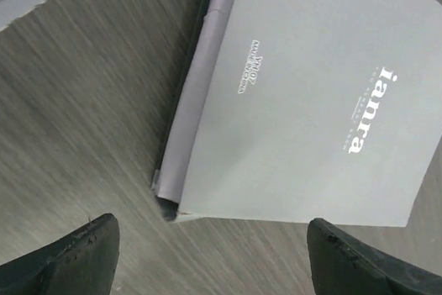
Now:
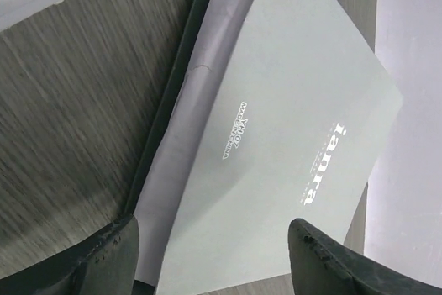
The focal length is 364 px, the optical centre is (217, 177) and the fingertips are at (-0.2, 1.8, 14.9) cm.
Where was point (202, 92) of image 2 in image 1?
[215, 34]
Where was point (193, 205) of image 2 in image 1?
[209, 131]
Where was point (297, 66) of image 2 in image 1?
[313, 4]
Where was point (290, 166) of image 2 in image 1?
[323, 109]
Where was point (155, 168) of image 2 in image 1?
[181, 103]
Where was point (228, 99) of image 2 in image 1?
[237, 37]
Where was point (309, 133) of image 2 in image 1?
[344, 76]
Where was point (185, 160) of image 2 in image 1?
[203, 93]
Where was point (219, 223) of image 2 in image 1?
[238, 151]
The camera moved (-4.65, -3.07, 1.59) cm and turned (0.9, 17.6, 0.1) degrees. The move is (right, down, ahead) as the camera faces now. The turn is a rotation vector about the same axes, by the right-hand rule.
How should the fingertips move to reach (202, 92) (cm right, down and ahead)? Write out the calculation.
In image 1: (215, 34)
Lens distortion: small
Without the rotation = (215, 34) rotated by (-0.9, -17.6, -0.1) degrees = (99, 34)
Disparity in x = 99 - 202 = -103 px
Pixels from centre = 99 - 217 = -118 px
Depth = (focal length × move right - pixels from centre × move ahead) / disparity = (364 × (-4.65) - (-118) × 1.59) / (-103) = (-1692.6 - (-187.62)) / (-103) = -1504.98 / (-103) = 14.6 cm
Right of the camera = (x - centre x) × depth / focal length = (202 - 217) × 14.6 / 364 = -0.6 cm
Down from the camera = (y - centre y) × depth / focal length = (92 - 177) × 14.6 / 364 = -3.4 cm
Offset = (right, down, depth) - fingertips = (-0.6, -3.4, 14.6) - (-0.2, 1.8, 14.9) = (-0.4, -5.2, -0.3) cm
Between the fingers? no
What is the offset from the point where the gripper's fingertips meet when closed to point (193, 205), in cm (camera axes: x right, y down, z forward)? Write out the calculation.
In image 1: (209, 131)
Lens distortion: small
Without the rotation = (209, 131) rotated by (-0.9, -17.6, -0.1) degrees = (93, 135)
Disparity in x = 93 - 193 = -100 px
Pixels from centre = 93 - 217 = -124 px
Depth = (focal length × move right - pixels from centre × move ahead) / disparity = (364 × (-4.65) - (-124) × 1.59) / (-100) = (-1692.6 - (-197.16)) / (-100) = -1495.44 / (-100) = 15.0 cm
Right of the camera = (x - centre x) × depth / focal length = (193 - 217) × 15.0 / 364 = -1.0 cm
Down from the camera = (y - centre y) × depth / focal length = (205 - 177) × 15.0 / 364 = 1.2 cm
Offset = (right, down, depth) - fingertips = (-1.0, 1.2, 15.0) - (-0.2, 1.8, 14.9) = (-0.8, -0.6, 0.1) cm
Between the fingers? yes
